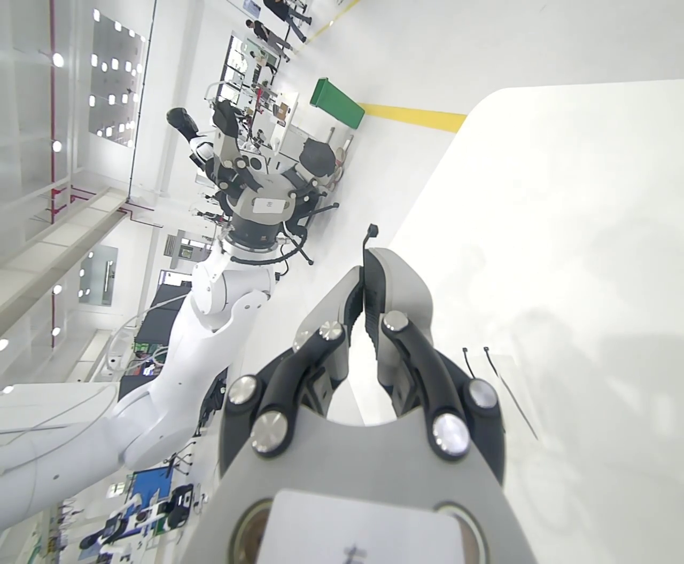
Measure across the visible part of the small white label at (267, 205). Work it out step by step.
Actual span ≈ 3.6 cm
Edges: (253, 205), (284, 207)
Span in the image = √((284 − 253)² + (207 − 205)²) = 31 px
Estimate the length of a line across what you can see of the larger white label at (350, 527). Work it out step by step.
Actual span ≈ 3.6 cm
Edges: (266, 527), (460, 527)
Span in the image = 460 − 266 = 194 px
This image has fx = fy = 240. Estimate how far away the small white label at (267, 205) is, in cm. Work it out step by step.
Depth = focal length × actual span ÷ span in the image = 240 × 3.6 ÷ 31 = 27.9 cm
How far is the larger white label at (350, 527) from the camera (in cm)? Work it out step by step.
Depth = focal length × actual span ÷ span in the image = 240 × 3.6 ÷ 194 = 4.5 cm
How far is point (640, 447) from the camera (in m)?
0.189
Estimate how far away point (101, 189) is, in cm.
609.6
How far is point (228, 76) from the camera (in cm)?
593.8
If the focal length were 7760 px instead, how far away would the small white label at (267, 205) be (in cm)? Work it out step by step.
Depth = focal length × actual span ÷ span in the image = 7760 × 3.6 ÷ 31 = 901.2 cm
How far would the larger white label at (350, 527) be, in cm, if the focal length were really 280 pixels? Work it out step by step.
Depth = focal length × actual span ÷ span in the image = 280 × 3.6 ÷ 194 = 5.2 cm
